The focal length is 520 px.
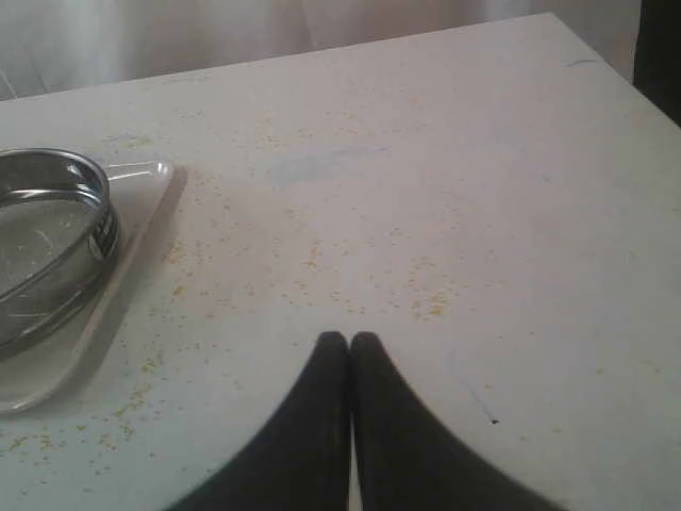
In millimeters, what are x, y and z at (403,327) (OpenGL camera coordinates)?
(38, -55, -311)

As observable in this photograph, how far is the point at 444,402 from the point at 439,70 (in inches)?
16.17

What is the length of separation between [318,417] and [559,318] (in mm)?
255

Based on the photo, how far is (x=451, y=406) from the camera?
26.9 centimetres

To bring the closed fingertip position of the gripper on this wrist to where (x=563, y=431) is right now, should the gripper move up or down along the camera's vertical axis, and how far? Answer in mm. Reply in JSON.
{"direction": "down", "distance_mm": 60}

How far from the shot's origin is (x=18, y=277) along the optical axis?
1.277 feet

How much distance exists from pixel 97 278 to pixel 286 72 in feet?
1.187

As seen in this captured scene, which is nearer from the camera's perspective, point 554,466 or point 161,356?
point 554,466

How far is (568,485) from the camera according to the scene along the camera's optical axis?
23.2 centimetres

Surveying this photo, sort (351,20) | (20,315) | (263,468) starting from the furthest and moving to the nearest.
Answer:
(351,20) → (20,315) → (263,468)

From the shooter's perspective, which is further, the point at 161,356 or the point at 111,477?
the point at 161,356

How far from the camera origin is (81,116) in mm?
622

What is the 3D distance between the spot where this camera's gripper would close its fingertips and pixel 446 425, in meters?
0.162

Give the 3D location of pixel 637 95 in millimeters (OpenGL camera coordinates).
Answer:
(272, 127, -482)

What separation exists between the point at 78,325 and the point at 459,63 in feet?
1.510

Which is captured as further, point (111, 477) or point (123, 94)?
point (123, 94)

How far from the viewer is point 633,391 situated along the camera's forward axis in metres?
0.261

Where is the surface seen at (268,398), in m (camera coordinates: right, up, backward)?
(-0.039, -0.090, -0.287)

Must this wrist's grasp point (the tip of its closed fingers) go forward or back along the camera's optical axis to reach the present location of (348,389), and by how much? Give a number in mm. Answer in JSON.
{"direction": "back", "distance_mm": 27}

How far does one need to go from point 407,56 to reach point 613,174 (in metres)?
0.306

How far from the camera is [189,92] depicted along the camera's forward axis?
634 mm

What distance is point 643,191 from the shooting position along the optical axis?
377 mm

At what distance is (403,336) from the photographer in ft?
1.005

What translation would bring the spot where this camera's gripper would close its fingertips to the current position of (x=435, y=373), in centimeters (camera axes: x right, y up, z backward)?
(5.1, -4.1, -16.5)

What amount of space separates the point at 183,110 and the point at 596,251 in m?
0.453

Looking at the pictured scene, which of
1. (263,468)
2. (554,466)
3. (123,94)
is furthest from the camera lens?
(123,94)

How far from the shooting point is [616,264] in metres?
0.327
